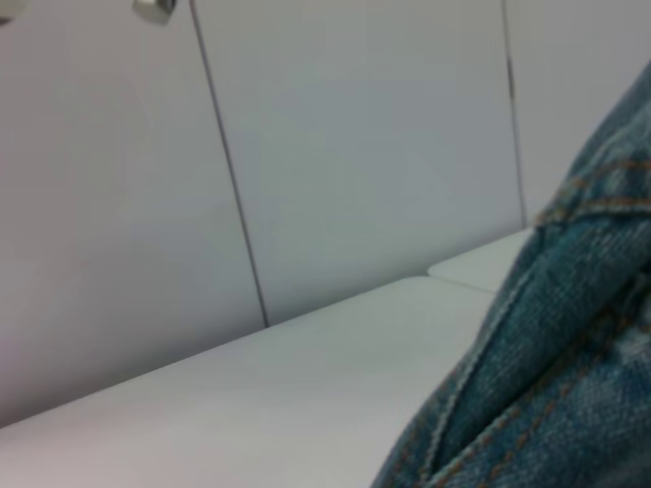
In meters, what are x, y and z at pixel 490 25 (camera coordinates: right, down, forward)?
(0.182, -0.253, 0.715)

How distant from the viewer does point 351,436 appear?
0.43m

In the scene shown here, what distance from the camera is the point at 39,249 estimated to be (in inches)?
20.54

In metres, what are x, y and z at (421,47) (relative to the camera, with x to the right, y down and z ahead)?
(0.097, -0.217, 0.676)

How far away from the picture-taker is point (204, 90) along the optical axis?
56.9cm

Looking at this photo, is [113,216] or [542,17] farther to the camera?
[542,17]

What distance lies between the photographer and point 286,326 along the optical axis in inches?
25.83

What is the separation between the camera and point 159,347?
0.60 meters

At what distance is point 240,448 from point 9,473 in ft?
0.58

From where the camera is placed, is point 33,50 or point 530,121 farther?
point 530,121

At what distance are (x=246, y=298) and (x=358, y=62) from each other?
27.0 cm

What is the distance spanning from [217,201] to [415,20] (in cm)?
29.4

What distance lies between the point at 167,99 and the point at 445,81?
31.4 centimetres

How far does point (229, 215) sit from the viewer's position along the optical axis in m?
0.60

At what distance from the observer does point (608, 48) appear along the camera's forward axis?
80.5 centimetres

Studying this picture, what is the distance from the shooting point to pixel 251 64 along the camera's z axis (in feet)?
1.93

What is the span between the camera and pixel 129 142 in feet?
1.77

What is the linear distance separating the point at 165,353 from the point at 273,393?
0.469 ft

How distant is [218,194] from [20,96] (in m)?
0.18

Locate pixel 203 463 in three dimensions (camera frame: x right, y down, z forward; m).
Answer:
(-0.089, 0.152, 0.432)

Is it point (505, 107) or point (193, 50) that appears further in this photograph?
point (505, 107)
